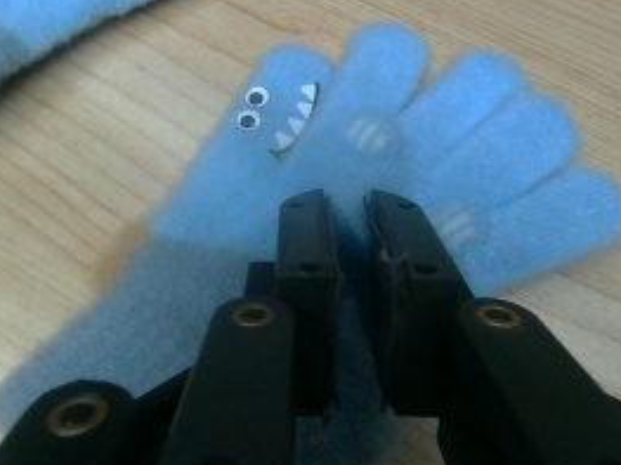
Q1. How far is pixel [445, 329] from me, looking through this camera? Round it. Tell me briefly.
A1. Pixel [445, 329] sits about 3 inches away.

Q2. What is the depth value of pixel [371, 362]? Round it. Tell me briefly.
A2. Approximately 4 inches.

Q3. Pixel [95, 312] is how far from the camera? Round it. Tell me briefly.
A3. The depth is 4 inches.

